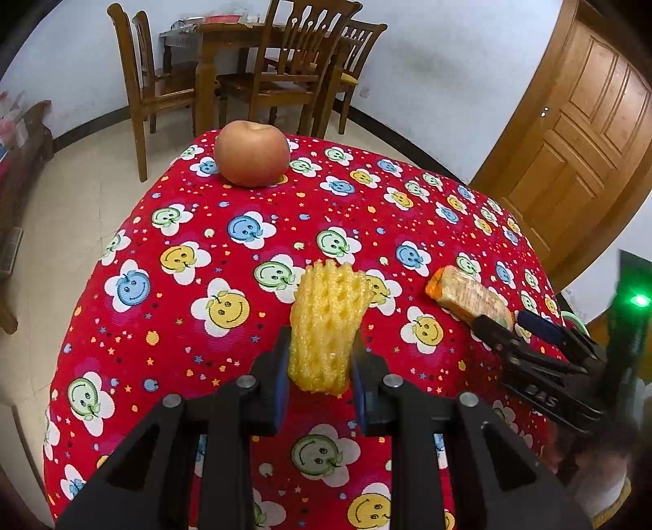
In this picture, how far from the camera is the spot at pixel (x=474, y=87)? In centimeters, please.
103.6 centimeters
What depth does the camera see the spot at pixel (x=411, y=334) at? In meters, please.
0.172 meters
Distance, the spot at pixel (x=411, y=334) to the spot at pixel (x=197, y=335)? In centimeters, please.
14.6 centimeters
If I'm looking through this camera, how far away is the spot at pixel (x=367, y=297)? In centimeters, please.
11.6 centimeters
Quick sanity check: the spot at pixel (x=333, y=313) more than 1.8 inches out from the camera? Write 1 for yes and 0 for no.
1
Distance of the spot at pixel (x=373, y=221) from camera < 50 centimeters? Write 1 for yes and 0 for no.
1
